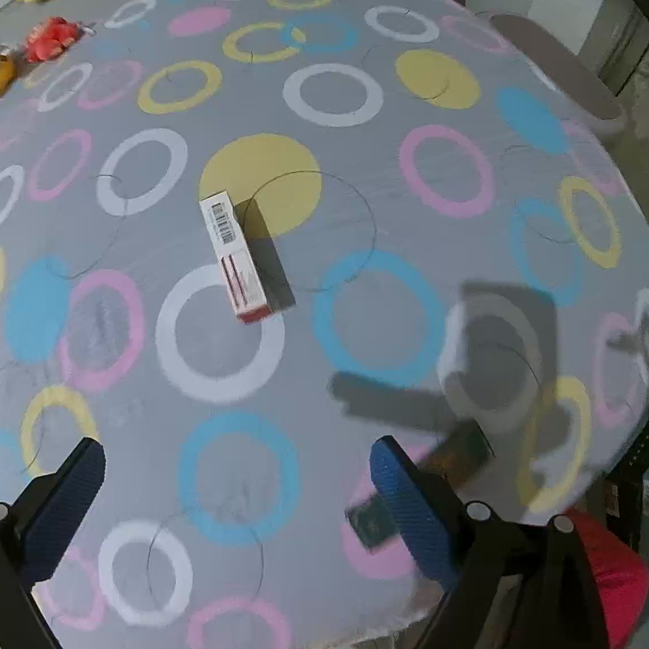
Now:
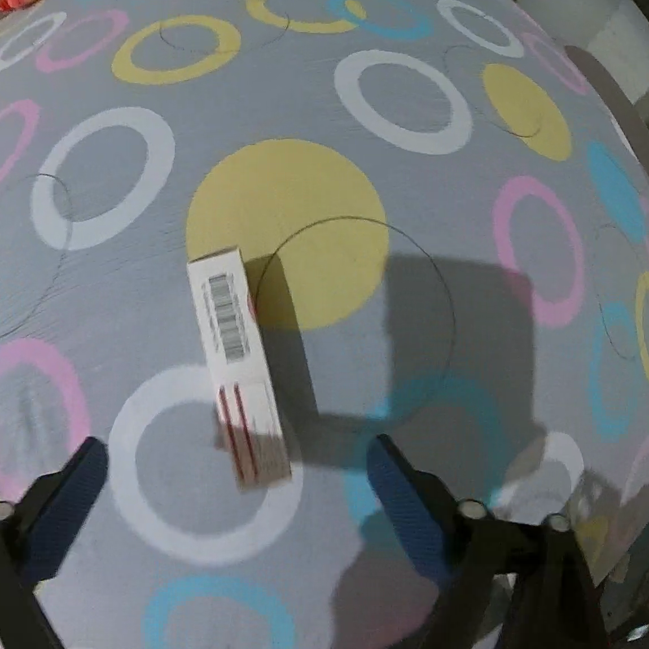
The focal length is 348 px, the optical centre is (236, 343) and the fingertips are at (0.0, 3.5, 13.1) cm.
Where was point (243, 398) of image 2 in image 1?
[234, 261]
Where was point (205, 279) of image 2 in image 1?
[209, 207]
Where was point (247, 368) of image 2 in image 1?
[235, 245]
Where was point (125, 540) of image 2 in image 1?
[166, 394]
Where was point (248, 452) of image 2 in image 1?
[239, 290]
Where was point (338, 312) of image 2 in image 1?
[293, 223]
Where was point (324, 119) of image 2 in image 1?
[278, 118]
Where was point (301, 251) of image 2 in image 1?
[268, 194]
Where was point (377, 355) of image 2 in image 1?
[322, 245]
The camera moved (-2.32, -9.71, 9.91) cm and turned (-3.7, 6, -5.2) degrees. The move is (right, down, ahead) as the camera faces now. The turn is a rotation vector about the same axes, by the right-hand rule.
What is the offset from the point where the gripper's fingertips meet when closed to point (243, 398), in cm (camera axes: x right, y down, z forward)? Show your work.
Same point in image 1: (234, 261)
Lens distortion: small
Without the rotation = (234, 261) rotated by (3.7, -6, 5.2) degrees = (206, 235)
Shift in y = 235 − 398 = -163 px
Pixels from centre = 235 − 343 = -108 px
Depth = (focal length × move down − pixels from centre × move ahead) ÷ shift = (348 × (-9.71) − (-108) × 9.91) ÷ (-163) = (-3379.08 − (-1070.28)) ÷ (-163) = -2308.8 ÷ (-163) = 14.2 cm
Right of the camera = (x − centre x) × depth ÷ focal length = (243 − 236) × 14.2 ÷ 348 = 0.3 cm
Down from the camera = (y − centre y) × depth ÷ focal length = (398 − 343) × 14.2 ÷ 348 = 2.2 cm
Offset = (right, down, depth) − fingertips = (0.3, 2.2, 14.2) − (0.0, 3.5, 13.1) = (0.3, -1.3, 1.1) cm
Between the fingers? maybe
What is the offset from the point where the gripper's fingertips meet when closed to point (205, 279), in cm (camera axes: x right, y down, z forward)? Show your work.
Same point in image 1: (209, 207)
Lens distortion: too large to triangulate
Depth ≈ 14.4 cm
Right of the camera = (x − centre x) × depth ÷ focal length = (205 − 236) × 14.4 ÷ 348 = -1.3 cm
Down from the camera = (y − centre y) × depth ÷ focal length = (279 − 343) × 14.4 ÷ 348 = -2.6 cm
Offset = (right, down, depth) − fingertips = (-1.3, -2.6, 14.4) − (0.0, 3.5, 13.1) = (-1.3, -6.1, 1.3) cm
Between the fingers? no
